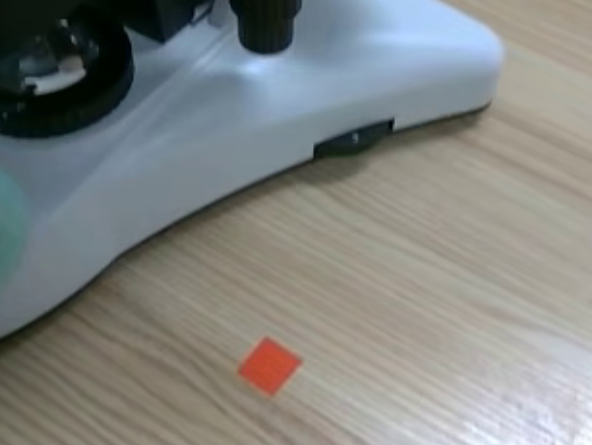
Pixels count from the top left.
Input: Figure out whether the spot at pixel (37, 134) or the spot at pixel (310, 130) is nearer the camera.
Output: The spot at pixel (37, 134) is closer.
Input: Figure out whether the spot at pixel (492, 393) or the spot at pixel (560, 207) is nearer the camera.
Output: The spot at pixel (492, 393) is closer.
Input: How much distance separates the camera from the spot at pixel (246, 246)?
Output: 13.9 inches from the camera.
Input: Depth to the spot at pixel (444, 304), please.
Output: I'd say 13.3 inches.
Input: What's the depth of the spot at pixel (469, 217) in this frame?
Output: 14.3 inches from the camera.
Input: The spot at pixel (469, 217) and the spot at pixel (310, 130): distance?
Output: ~3.5 inches
